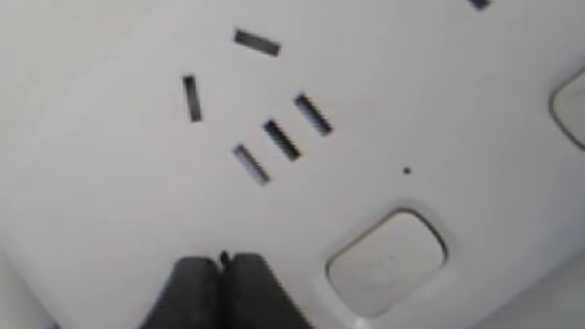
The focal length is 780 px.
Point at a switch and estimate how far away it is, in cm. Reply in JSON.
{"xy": [399, 253], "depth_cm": 11.6}
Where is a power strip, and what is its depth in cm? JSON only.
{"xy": [457, 61], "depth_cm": 11.1}
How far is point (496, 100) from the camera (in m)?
0.111
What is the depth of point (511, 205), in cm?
11.3
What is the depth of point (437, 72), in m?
0.111
